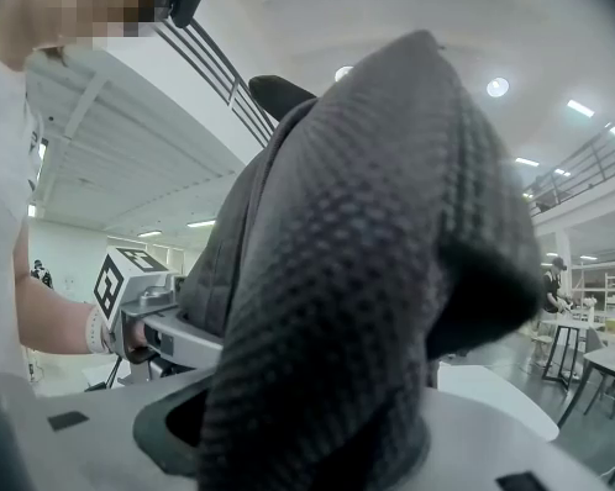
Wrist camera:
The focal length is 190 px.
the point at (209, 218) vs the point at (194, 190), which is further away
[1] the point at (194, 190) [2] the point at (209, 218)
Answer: 2
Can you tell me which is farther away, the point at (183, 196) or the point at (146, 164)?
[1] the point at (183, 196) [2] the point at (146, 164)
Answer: 1
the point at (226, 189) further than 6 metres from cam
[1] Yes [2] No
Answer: 2
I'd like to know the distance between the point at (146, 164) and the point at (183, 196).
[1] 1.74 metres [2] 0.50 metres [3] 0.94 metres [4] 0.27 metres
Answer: 3
